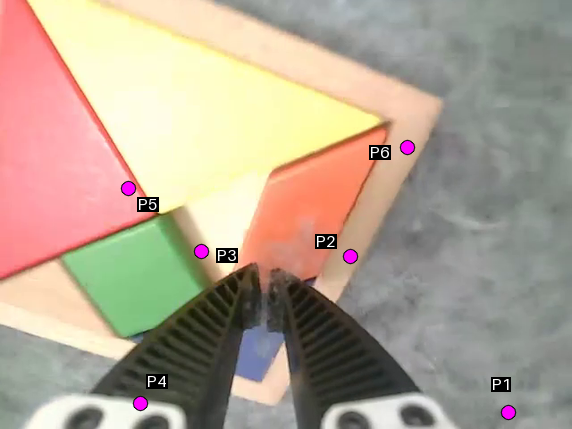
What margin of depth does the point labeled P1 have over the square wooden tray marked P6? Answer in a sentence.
Compared with the square wooden tray marked P6, the point labeled P1 is farther from the lens by 1.9 inches.

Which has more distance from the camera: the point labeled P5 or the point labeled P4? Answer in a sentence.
Looking at the point labeled P4 and the point labeled P5, the one further back is the point labeled P5.

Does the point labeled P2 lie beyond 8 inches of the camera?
No

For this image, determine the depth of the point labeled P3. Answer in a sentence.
Seen from the camera, the point labeled P3 lies at a depth of 5.2 inches.

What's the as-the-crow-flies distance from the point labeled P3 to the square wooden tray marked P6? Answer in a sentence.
Taking depth into account, the point labeled P3 and the square wooden tray marked P6 are 2.8 inches apart.

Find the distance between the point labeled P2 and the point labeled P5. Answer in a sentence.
The distance separating the point labeled P2 and the point labeled P5 is roughly 2.8 inches.

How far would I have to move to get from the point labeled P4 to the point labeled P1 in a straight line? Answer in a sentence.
Taking depth into account, the point labeled P4 and the point labeled P1 are 5.9 inches apart.

